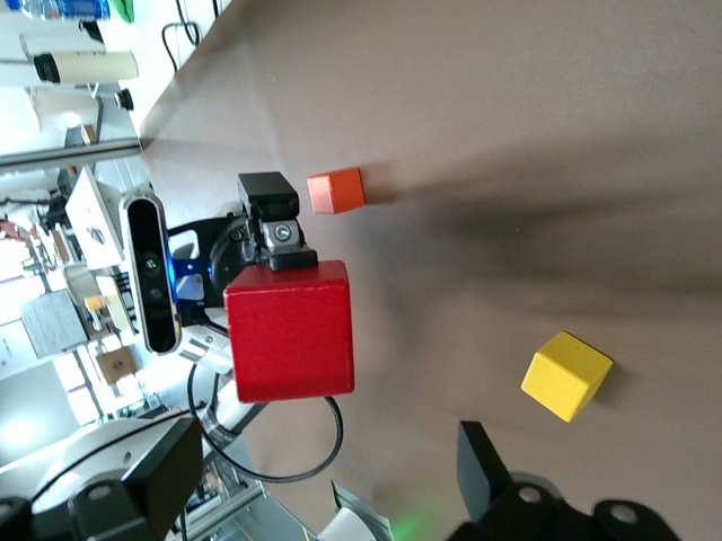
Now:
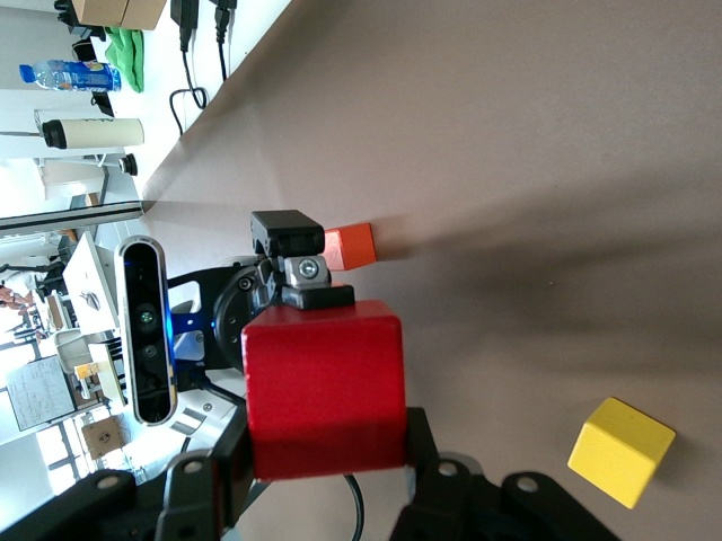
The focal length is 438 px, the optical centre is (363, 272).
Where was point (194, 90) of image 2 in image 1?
[186, 25]
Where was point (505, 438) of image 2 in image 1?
[475, 366]
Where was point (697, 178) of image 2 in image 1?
[645, 138]
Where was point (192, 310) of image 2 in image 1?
[191, 256]
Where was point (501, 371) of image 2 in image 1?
[473, 307]
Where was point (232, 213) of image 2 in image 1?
[230, 153]
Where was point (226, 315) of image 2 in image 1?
[220, 262]
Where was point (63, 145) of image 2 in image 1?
[57, 80]
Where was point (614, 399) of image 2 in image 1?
[565, 333]
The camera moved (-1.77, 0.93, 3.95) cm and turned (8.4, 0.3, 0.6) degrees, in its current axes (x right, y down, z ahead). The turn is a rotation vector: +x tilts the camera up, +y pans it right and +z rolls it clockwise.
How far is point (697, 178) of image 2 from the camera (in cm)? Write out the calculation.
In image 1: (645, 138)
Lens distortion: small
With the camera's turn undone = (645, 138) rotated by (-8.4, -0.3, -0.6) degrees = (631, 203)
Disparity in x = 631 − 697 = -66 px
Pixels from centre = 631 − 363 = 268 px
Depth = (focal length × move right − pixels from centre × move ahead) ÷ disparity = (438 × (-1.77) − 268 × 3.95) ÷ (-66) = (-775.26 − 1058.6) ÷ (-66) = -1833.86 ÷ (-66) = 27.8 cm
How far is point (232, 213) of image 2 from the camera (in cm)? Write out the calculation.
In image 1: (230, 153)
Lens distortion: small
With the camera's turn undone = (230, 153) rotated by (-8.4, -0.3, -0.6) degrees = (230, 221)
Disparity in y = 221 − 213 = 8 px, too small to triangulate
Estimated depth ≈ 79.2 cm
